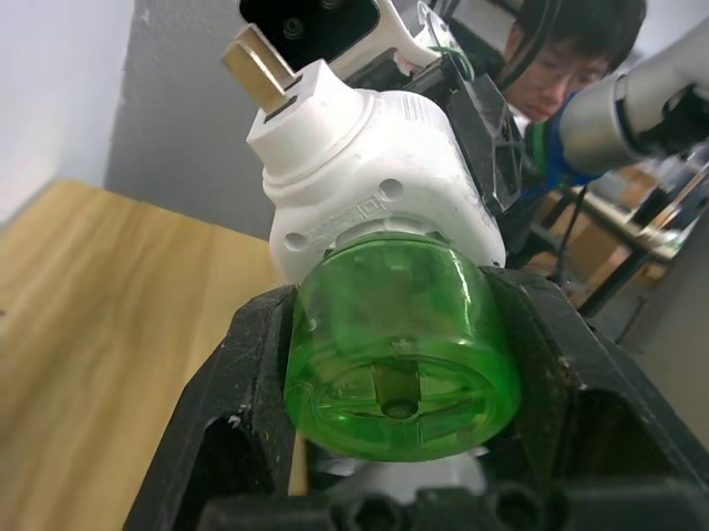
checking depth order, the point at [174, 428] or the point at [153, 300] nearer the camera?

The point at [174, 428]

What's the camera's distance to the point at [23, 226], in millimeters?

413 mm

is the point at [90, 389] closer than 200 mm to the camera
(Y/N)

N

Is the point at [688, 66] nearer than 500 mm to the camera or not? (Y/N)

Y

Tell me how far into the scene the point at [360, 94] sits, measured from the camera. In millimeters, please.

103 mm

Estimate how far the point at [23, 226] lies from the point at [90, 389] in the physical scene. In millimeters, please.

198 mm

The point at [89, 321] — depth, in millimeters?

364 mm

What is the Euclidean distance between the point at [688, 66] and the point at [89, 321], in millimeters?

460 mm

